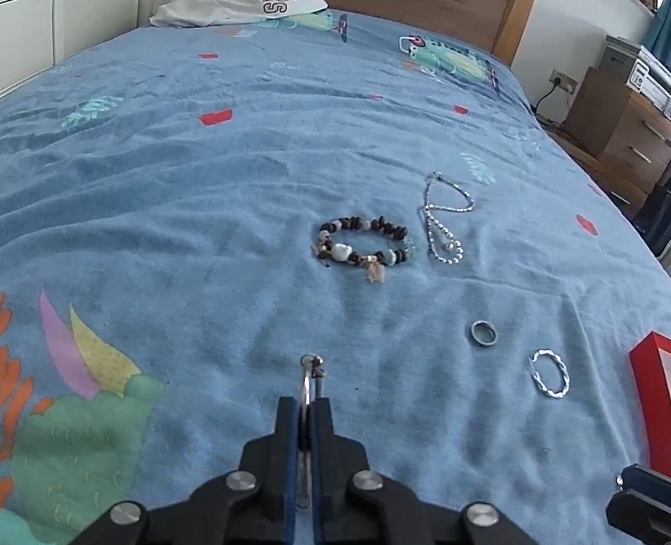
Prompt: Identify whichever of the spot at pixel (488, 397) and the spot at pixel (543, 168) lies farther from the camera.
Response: The spot at pixel (543, 168)

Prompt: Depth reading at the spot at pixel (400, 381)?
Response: 8.3 inches

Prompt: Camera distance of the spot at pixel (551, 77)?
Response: 59.0 inches

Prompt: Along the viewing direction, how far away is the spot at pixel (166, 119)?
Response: 14.6 inches

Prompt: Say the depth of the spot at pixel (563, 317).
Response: 11.0 inches

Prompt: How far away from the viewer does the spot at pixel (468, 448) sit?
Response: 7.3 inches

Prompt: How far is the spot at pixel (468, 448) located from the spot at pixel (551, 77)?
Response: 79.7 inches

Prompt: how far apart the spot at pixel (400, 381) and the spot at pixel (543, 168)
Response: 24.1 inches

